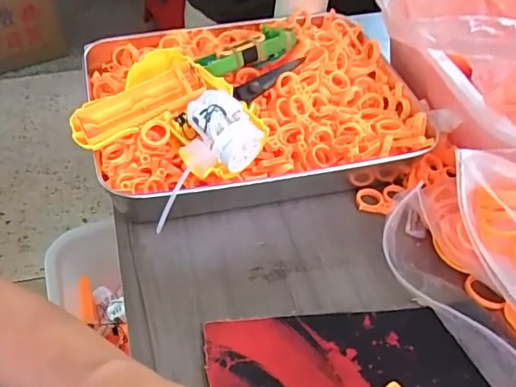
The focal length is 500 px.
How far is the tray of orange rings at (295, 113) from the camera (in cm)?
49.6
